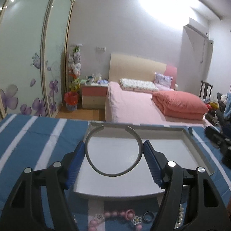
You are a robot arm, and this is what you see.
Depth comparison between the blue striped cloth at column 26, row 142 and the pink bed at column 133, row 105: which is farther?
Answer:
the pink bed
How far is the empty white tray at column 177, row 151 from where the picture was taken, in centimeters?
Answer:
about 28.2 cm
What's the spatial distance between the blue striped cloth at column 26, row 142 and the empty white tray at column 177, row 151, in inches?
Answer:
about 17.9 in
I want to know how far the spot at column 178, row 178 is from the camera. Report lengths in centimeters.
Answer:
about 5.5 cm
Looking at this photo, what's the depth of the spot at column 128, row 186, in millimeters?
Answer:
about 186 mm
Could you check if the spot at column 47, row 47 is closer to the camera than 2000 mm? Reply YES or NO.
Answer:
YES
